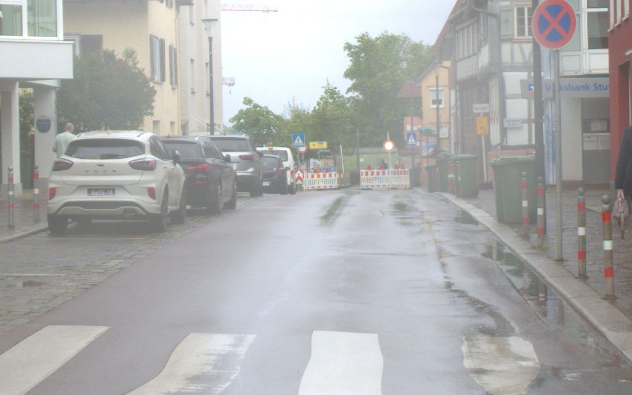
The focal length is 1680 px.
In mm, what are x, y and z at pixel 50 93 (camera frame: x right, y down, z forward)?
(-7460, -2896, 46864)

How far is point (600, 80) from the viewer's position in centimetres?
4277

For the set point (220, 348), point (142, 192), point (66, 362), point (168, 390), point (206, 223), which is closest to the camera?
point (168, 390)

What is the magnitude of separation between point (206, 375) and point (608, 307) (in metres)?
5.02

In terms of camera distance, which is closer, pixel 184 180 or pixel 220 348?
pixel 220 348

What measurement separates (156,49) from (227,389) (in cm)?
4642

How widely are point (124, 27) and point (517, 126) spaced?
13.9 meters

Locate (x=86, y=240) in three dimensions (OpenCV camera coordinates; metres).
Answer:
(-3.24, 0.60, 23.58)

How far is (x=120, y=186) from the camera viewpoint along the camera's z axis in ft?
80.2

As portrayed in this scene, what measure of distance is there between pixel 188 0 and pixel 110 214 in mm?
39106

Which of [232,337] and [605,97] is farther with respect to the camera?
[605,97]

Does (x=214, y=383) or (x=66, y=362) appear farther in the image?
(x=66, y=362)

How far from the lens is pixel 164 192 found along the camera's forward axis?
80.8 feet

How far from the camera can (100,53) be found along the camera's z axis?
157 feet

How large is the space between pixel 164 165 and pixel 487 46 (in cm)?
4717

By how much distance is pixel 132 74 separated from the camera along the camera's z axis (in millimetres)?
47395

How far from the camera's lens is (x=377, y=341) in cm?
1234

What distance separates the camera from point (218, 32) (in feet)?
232

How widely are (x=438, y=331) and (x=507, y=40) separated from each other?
46289mm

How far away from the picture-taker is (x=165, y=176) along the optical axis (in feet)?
81.0

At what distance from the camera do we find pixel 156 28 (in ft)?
183

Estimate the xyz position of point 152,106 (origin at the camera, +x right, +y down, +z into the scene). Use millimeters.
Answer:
(-4642, -2565, 47492)

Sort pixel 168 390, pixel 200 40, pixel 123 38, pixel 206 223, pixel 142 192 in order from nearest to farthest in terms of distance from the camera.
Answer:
pixel 168 390
pixel 142 192
pixel 206 223
pixel 123 38
pixel 200 40
